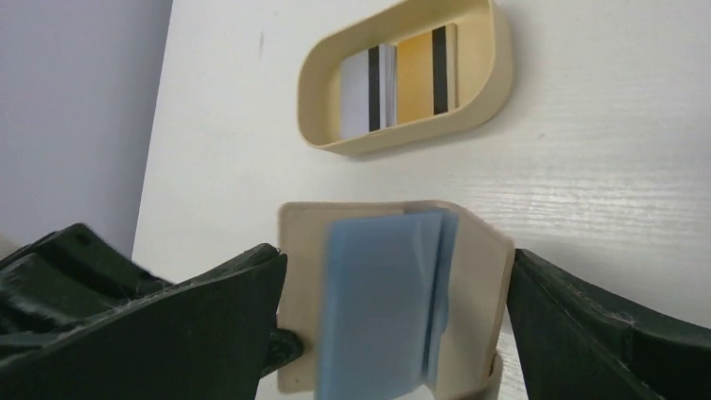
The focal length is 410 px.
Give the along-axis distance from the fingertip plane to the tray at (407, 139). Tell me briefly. Looks like 164 millimetres.
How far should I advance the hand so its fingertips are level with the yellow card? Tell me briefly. Around 211 millimetres forward.
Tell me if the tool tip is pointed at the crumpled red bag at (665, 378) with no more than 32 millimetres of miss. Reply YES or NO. I can't spot any crumpled red bag.
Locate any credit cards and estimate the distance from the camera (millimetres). (374, 321), 178 millimetres
